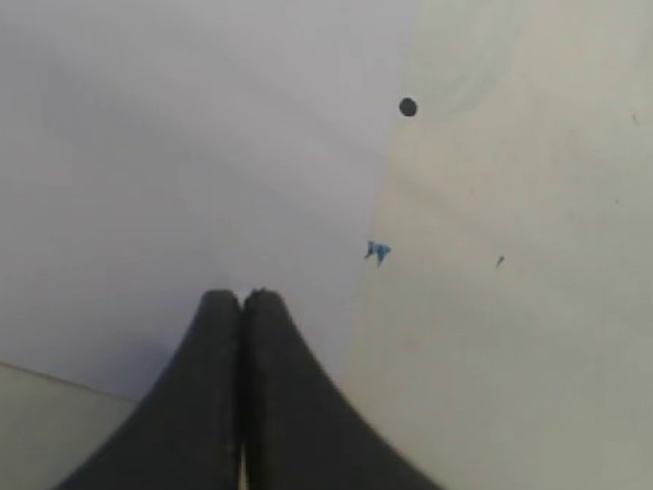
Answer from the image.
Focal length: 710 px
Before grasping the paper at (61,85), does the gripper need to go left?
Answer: yes
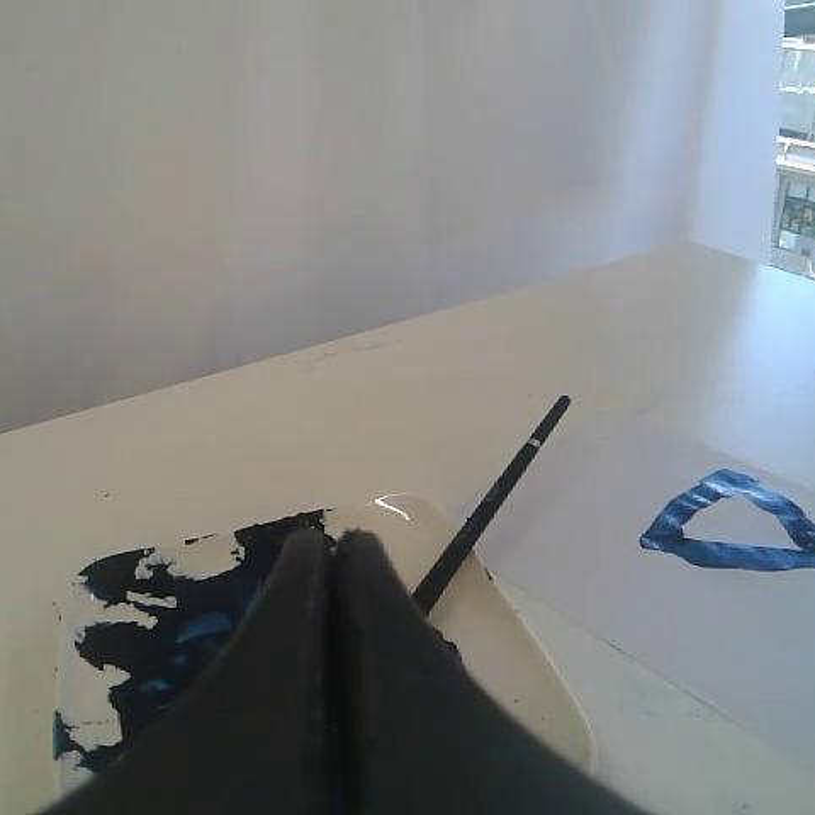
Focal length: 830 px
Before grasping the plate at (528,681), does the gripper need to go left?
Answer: no
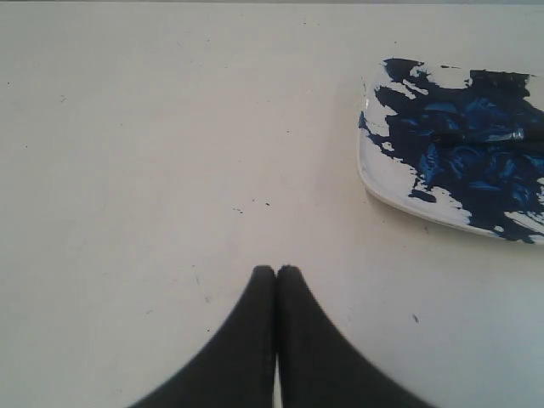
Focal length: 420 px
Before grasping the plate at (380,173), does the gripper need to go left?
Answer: no
